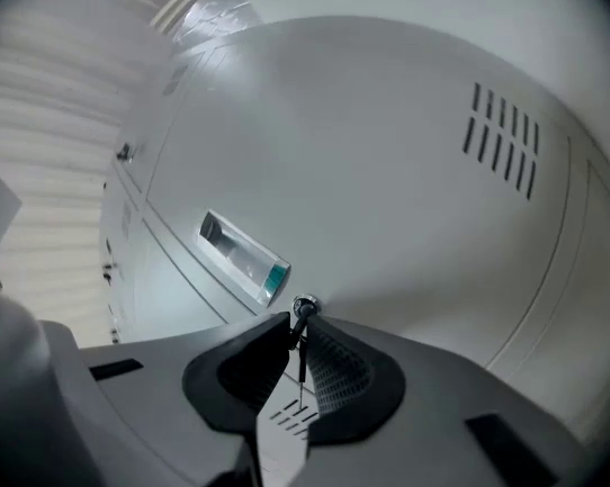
When the spot at pixel column 385, row 322 and the spot at pixel column 169, row 208 are compared by distance to the camera, the closer is the spot at pixel column 385, row 322.
When the spot at pixel column 420, row 155 and the spot at pixel column 234, row 153 are compared by distance to the camera, the closer is the spot at pixel column 420, row 155.
When the round lock at column 304, row 307 and the spot at pixel column 437, row 198 are compared by distance to the camera, the closer is the spot at pixel column 437, row 198.
When the spot at pixel column 411, row 181 and the spot at pixel column 259, row 224 are compared by distance to the camera, the closer is the spot at pixel column 411, row 181.
The spot at pixel column 437, row 198 and the round lock at column 304, row 307 sit about 0.11 metres from each other.
Taking depth into account, the spot at pixel column 259, row 224 and the spot at pixel column 234, row 153 are 0.07 metres apart.
The Euclidean distance from the spot at pixel column 169, row 208 to the spot at pixel column 411, row 181 measures 0.24 metres.
A straight line from the spot at pixel column 420, row 155 to the spot at pixel column 385, row 322 would be 0.10 metres long.
